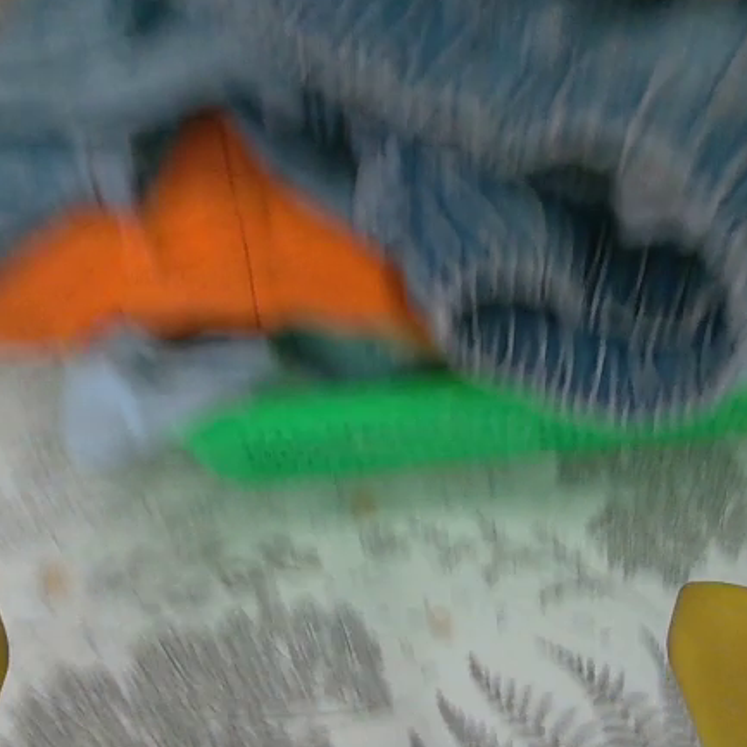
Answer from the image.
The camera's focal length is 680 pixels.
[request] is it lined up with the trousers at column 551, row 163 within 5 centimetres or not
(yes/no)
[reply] no
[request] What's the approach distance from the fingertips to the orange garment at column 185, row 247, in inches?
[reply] about 6.3 inches
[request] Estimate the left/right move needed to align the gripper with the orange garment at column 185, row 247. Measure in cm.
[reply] left 5.0 centimetres
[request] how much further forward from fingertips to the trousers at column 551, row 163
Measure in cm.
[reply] about 13.9 centimetres
